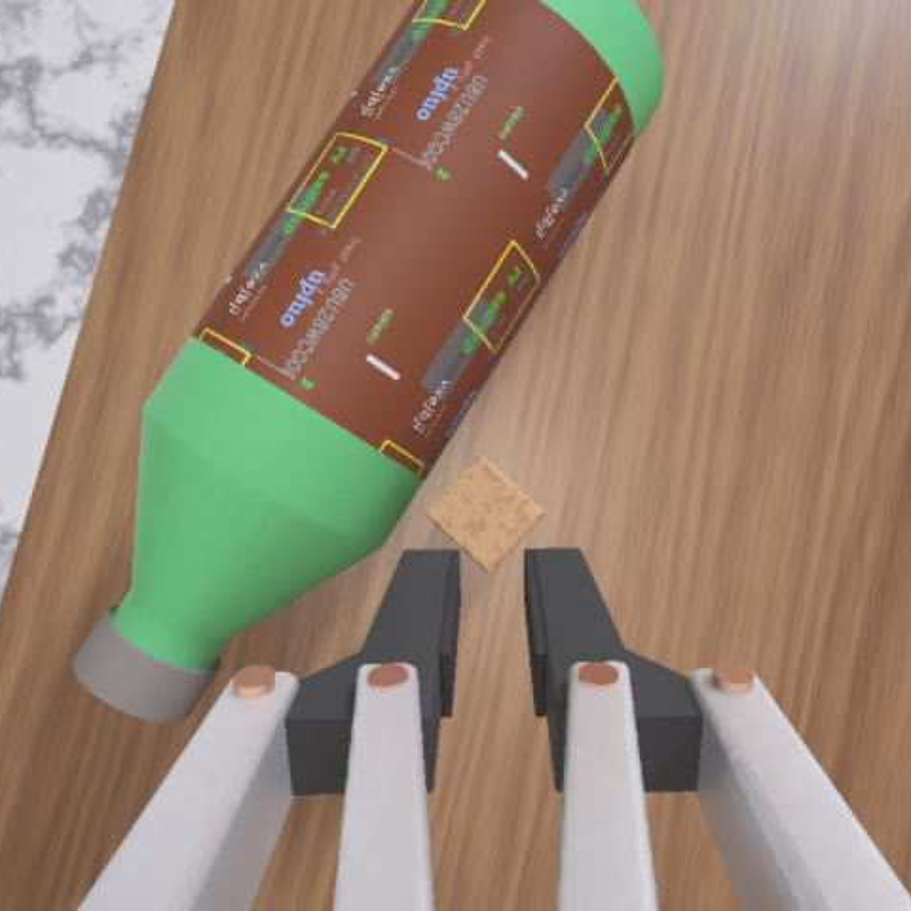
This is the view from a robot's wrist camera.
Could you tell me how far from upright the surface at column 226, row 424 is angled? 84 deg
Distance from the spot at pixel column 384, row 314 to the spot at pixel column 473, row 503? 4.5 cm
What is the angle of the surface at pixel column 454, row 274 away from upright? 56 deg
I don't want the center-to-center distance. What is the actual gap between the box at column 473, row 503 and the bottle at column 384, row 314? 0.6 cm
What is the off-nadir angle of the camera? 7 deg
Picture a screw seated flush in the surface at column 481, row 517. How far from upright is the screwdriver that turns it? 0 deg
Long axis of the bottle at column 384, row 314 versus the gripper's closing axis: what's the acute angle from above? 58 deg
